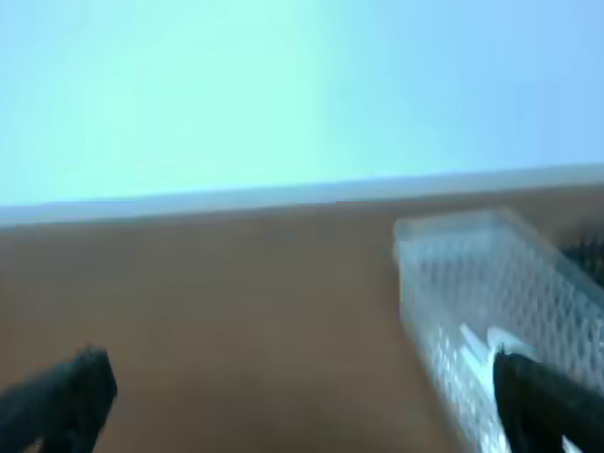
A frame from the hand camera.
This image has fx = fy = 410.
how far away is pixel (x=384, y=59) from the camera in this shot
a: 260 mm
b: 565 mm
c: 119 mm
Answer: b
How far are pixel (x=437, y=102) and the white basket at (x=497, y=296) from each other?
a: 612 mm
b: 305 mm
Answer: b
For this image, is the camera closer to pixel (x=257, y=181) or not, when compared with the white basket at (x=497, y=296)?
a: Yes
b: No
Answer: b
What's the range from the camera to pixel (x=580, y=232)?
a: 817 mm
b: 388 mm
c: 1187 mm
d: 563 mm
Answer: d
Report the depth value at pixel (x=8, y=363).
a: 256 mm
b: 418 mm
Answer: b
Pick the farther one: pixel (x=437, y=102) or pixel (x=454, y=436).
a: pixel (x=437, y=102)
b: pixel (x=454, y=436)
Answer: a
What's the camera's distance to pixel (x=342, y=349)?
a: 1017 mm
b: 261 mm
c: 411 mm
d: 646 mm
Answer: c
